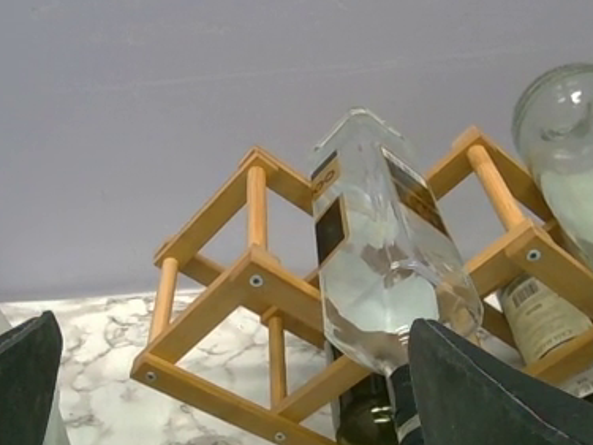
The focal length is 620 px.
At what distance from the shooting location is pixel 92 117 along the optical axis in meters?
0.579

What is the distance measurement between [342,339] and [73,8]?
1.254 ft

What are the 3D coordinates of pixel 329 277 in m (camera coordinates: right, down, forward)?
(0.018, 0.030, 0.340)

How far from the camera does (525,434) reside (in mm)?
85

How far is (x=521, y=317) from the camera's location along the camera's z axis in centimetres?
48.2

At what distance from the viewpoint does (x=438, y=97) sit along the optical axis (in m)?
0.576

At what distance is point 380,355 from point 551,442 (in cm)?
22.3

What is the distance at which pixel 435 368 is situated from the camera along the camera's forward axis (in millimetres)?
128

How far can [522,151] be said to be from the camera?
0.450 metres

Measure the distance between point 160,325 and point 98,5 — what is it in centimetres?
28.5

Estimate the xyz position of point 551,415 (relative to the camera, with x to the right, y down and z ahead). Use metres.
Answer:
(0.036, 0.028, 0.089)

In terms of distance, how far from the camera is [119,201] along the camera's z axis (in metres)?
0.634

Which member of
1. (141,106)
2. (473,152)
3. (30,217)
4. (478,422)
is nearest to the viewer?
(478,422)

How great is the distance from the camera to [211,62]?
552 millimetres

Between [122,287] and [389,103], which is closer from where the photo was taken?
[389,103]

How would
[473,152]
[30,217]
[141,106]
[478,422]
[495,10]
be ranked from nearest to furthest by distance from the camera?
[478,422] → [473,152] → [495,10] → [141,106] → [30,217]

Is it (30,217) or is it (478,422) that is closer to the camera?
(478,422)

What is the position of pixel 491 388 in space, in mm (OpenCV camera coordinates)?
(31, 27, 100)

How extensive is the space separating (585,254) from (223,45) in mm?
337

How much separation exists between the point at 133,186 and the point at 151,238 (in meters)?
0.067

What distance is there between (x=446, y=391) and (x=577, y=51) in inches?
20.29

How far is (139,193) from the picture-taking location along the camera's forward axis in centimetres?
62.9

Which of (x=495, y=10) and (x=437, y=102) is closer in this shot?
(x=495, y=10)
